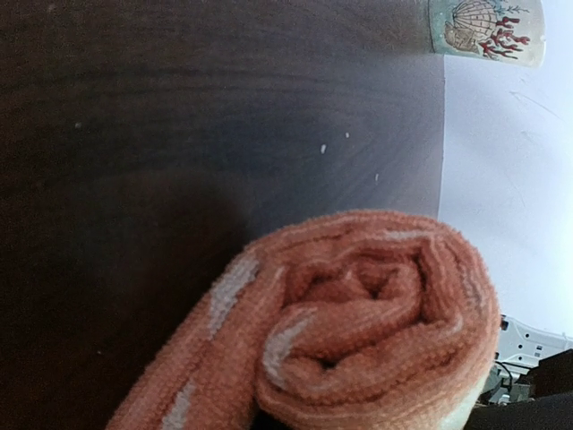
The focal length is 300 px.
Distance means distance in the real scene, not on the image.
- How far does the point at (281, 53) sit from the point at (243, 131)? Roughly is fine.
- It comes to 3 centimetres.
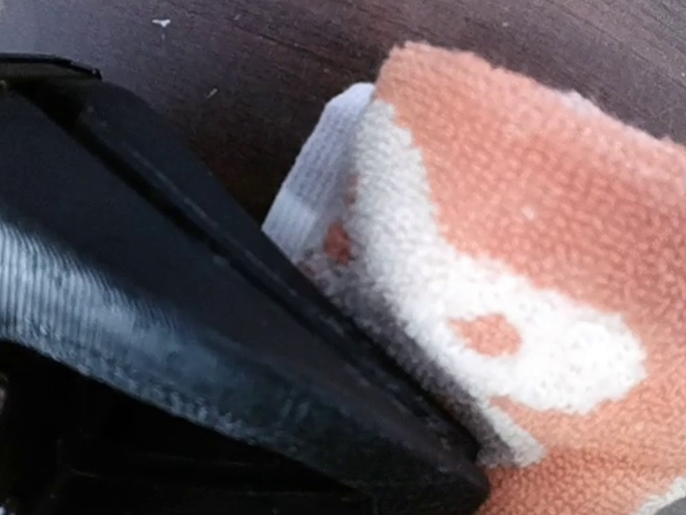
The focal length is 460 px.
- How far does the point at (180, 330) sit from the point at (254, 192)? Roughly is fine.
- It comes to 7 centimetres.
